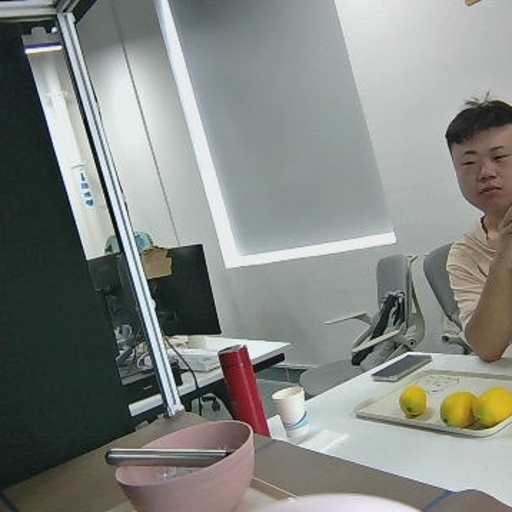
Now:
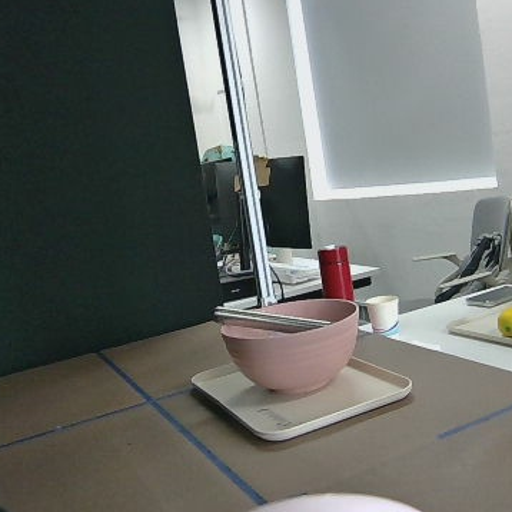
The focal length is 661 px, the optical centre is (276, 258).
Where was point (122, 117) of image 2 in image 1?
[3, 245]
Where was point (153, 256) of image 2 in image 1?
[50, 381]
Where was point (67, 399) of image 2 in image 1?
out of view
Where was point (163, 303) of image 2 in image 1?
[66, 428]
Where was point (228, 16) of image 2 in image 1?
[102, 134]
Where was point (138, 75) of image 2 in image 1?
[16, 200]
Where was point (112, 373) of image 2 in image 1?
out of view
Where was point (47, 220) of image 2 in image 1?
out of view
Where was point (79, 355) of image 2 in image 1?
out of view
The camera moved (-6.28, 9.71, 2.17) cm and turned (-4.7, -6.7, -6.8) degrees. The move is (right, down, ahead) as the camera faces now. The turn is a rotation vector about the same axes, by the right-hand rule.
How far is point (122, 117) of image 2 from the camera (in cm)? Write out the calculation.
Same point in image 1: (3, 245)
Lens distortion: small
Corrected for the turn = (3, 245) rotated by (4.7, 6.7, 6.8) degrees = (94, 165)
Parallax in y = 165 - 117 = 48 px
Pixels from centre = 165 - 258 = -93 px
Depth = (focal length * move down - pixels from centre * move ahead) / parallax = (661 * 9.71 - (-93) * 2.17) / 48 = (6418.31 - (-201.81)) / 48 = 6620.12 / 48 = 137.9 cm
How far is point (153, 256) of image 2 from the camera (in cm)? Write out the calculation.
Same point in image 1: (50, 381)
Lens distortion: small
Corrected for the turn = (50, 381) rotated by (4.7, 6.7, 6.8) degrees = (126, 301)
Parallax in y = 301 - 256 = 45 px
Pixels from centre = 301 - 258 = 43 px
Depth = (focal length * move down - pixels from centre * move ahead) / parallax = (661 * 9.71 - 43 * 2.17) / 45 = (6418.31 - 93.31) / 45 = 6325 / 45 = 140.6 cm
